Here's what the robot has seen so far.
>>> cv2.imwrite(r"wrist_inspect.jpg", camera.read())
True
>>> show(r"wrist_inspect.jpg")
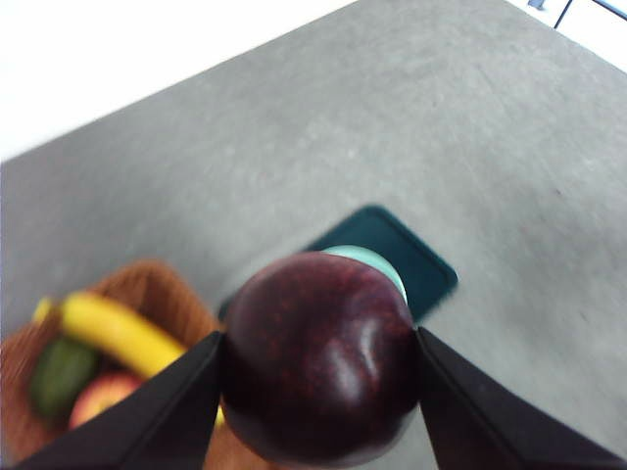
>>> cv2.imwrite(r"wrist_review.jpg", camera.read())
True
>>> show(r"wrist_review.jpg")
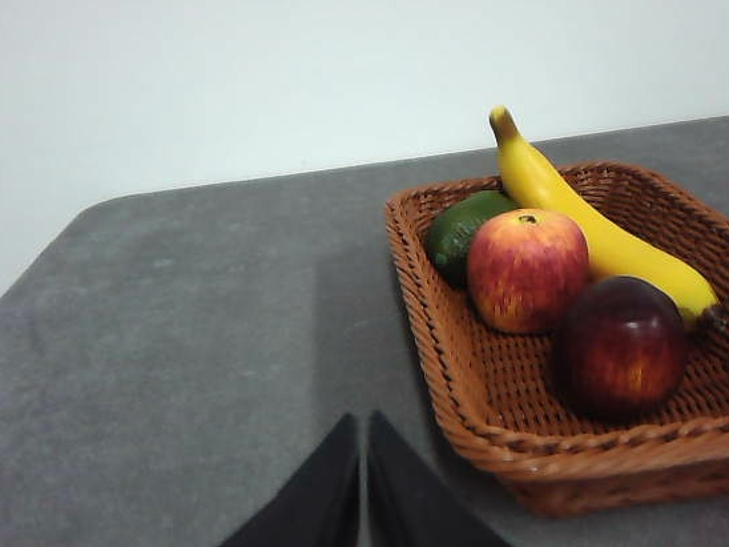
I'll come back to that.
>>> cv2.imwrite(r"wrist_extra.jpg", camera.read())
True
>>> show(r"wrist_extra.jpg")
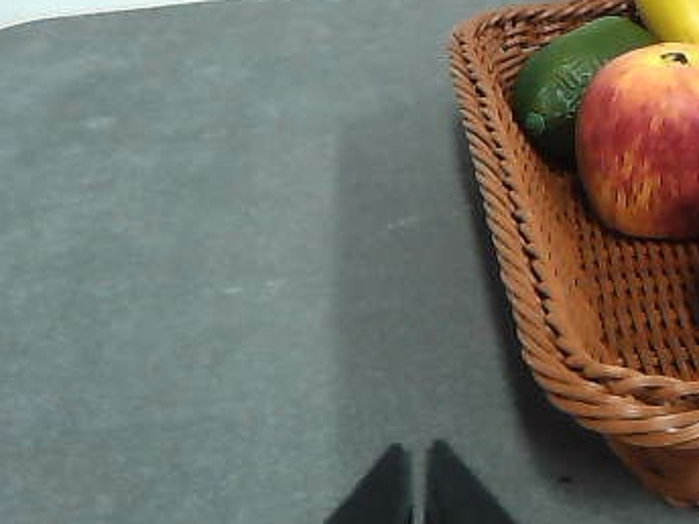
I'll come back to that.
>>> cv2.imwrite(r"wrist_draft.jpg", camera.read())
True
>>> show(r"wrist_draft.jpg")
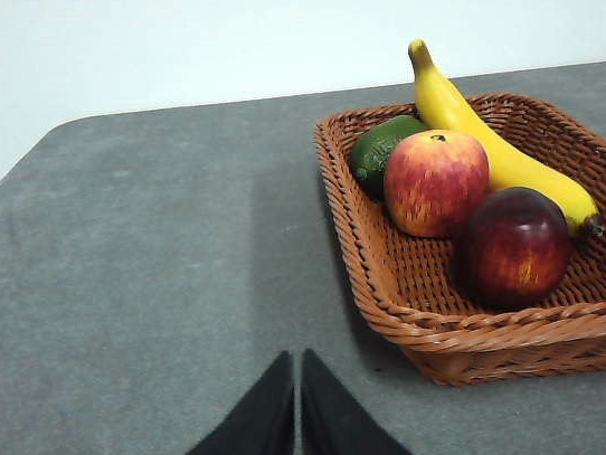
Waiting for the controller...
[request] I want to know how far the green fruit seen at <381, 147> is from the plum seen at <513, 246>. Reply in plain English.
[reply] Between the green fruit seen at <381, 147> and the plum seen at <513, 246>, the distance is 15.2 cm.
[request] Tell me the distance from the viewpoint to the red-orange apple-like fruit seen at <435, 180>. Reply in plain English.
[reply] The image puts the red-orange apple-like fruit seen at <435, 180> at a depth of 32.3 cm.
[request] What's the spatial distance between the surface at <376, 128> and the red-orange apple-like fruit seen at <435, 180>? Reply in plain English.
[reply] The red-orange apple-like fruit seen at <435, 180> lies at a distance from the surface at <376, 128> of about 10.1 cm.
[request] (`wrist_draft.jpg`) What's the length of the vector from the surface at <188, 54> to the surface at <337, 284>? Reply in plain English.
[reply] The distance separating the surface at <188, 54> and the surface at <337, 284> is roughly 46.8 cm.
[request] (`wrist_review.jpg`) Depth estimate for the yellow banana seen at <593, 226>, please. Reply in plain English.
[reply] The range from the camera to the yellow banana seen at <593, 226> is 38.3 cm.
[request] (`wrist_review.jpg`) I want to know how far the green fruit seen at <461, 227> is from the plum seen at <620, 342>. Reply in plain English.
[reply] A string stretched from the green fruit seen at <461, 227> to the plum seen at <620, 342> would measure 15.4 cm.
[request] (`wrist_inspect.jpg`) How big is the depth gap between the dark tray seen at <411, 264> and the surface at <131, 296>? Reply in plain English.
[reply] Relative to the camera, the dark tray seen at <411, 264> is deeper than the surface at <131, 296> by 9.5 cm.
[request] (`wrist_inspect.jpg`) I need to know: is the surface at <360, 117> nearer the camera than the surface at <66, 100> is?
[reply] Nope.
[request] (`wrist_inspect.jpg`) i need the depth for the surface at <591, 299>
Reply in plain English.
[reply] The surface at <591, 299> appears at a camera distance of 57.2 cm.
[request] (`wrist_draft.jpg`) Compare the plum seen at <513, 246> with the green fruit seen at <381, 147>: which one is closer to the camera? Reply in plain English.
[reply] Between the plum seen at <513, 246> and the green fruit seen at <381, 147>, the lens is nearest to the plum.
